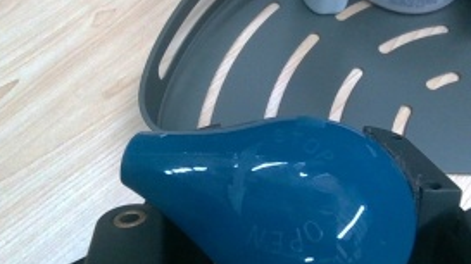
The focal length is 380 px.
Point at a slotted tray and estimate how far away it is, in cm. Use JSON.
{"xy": [456, 128], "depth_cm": 23.8}
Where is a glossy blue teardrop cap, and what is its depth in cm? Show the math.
Location: (283, 192)
Edge pixels: (214, 263), (342, 126)
Span in pixels = √((342 − 214)² + (263 − 126)²) = 187 px
Actual span ≈ 3.8 cm
Distance = focal length × actual span / span in pixels = 380 × 3.8 / 187 = 7.7 cm
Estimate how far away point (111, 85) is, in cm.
25.1
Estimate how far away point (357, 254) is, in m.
0.07
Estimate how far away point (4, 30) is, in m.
0.27
